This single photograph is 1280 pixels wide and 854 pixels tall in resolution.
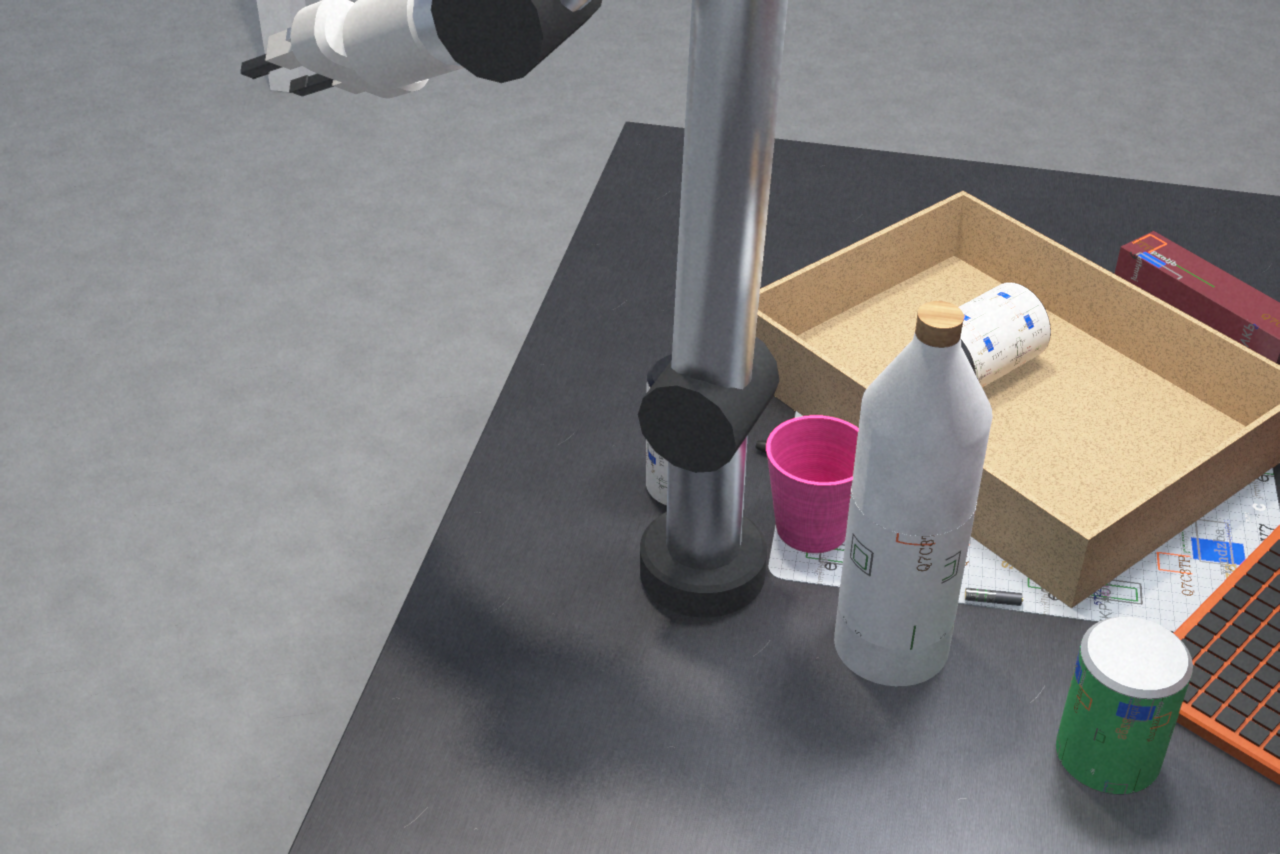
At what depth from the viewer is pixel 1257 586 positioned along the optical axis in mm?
1281

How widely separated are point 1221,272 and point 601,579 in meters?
0.706

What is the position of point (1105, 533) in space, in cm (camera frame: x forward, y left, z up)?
(125.0, -35.7, -8.2)

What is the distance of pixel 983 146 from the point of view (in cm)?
344.2

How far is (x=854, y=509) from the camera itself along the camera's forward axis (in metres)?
1.153

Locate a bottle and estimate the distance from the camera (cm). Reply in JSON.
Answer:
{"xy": [912, 505], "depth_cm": 110.6}

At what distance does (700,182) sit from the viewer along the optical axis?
1049 mm

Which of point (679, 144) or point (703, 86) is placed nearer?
point (703, 86)

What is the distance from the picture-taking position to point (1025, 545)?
1296 mm

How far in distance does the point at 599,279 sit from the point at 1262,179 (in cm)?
219.0

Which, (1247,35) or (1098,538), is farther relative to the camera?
(1247,35)

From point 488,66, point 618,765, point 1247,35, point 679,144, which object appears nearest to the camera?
point 488,66

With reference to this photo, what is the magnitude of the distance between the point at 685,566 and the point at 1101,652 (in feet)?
1.070

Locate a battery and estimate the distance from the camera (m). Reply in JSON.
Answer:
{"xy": [993, 596], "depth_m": 1.280}

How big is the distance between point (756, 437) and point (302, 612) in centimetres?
115.3

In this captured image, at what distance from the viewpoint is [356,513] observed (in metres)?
2.559

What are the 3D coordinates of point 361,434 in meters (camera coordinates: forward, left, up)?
(2.707, 0.462, -0.012)

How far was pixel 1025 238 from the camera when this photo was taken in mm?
1571

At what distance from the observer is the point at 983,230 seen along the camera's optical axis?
1612 mm
